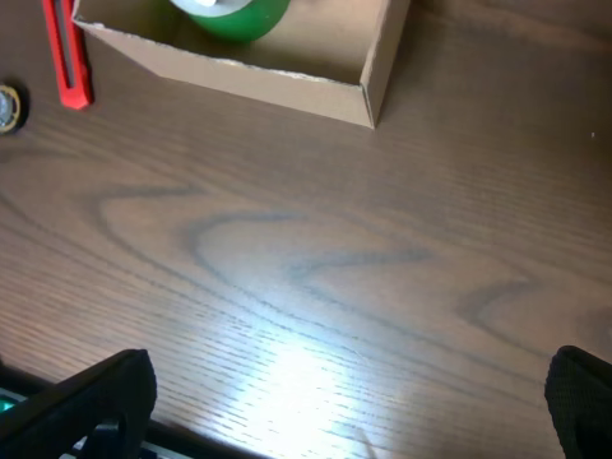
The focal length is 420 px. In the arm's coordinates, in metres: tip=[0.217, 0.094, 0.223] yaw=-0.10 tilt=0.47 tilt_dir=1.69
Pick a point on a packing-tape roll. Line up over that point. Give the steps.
Packing-tape roll: pixel (222, 23)
Spot straight below the gripper: (381, 282)
Gap right in the image ≈ -0.116 m
Gap up in the image ≈ 0.191 m
Image right, in the arm's axes = (cos(yaw), sin(yaw)) = (cos(-0.10), sin(-0.10)) = (0.995, -0.100)
Image up, in the arm's axes = (-sin(yaw), cos(yaw)) = (0.100, 0.995)
Move = gap right × image right + gap up × image up = -0.116 × (0.995, -0.100) + 0.191 × (0.100, 0.995) = (-0.096, 0.202) m
Target = tip + move = (0.217, 0.094) + (-0.096, 0.202) = (0.121, 0.296) m
Length of the move = √((-0.096)² + 0.202²) = 0.224 m
Lined up to begin with (within 0.02 m)? 0.224 ≥ 0.02, so no
